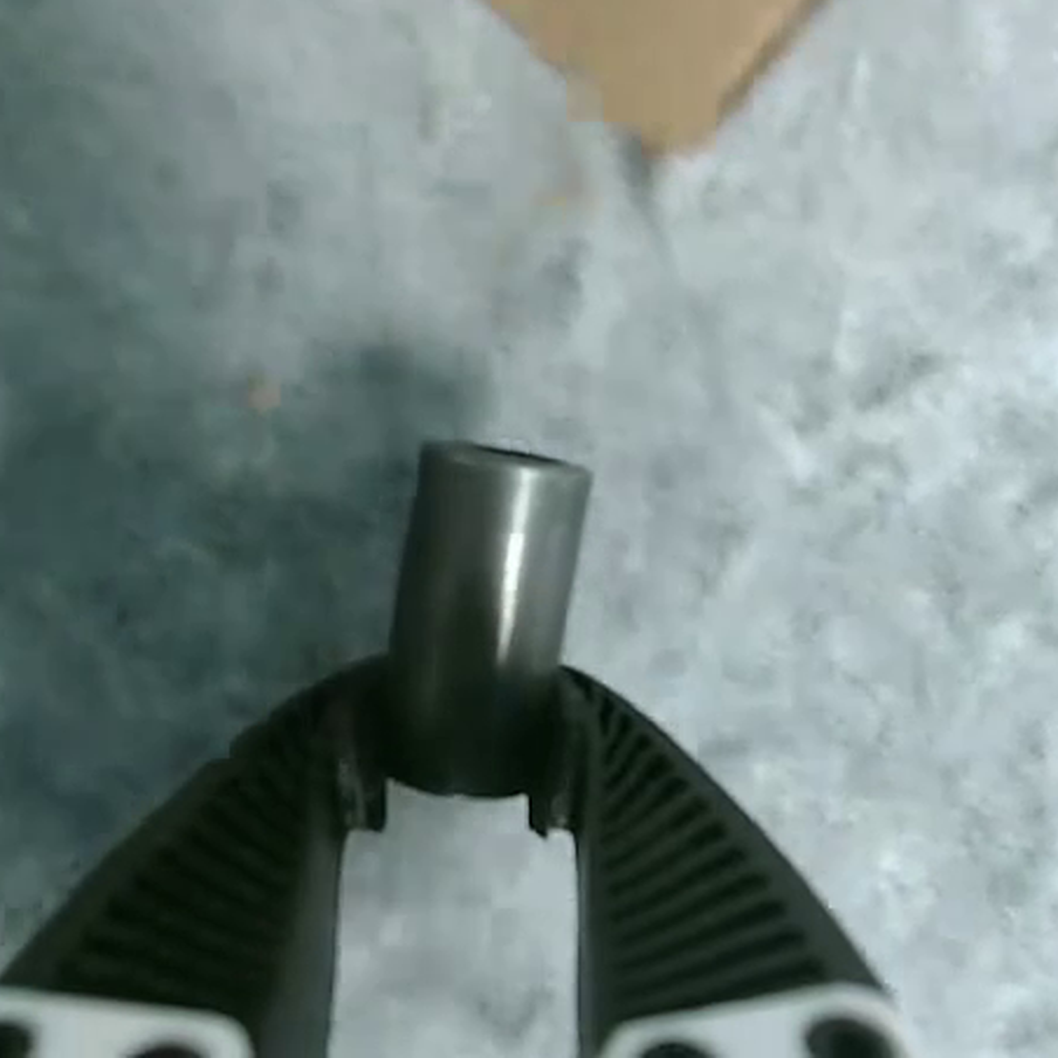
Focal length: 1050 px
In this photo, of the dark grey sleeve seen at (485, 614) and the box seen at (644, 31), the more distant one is the box.
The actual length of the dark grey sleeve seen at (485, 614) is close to 3.8 cm.
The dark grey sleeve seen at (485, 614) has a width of 1.9 cm.
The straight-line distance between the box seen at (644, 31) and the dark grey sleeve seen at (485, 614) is 7.7 cm.
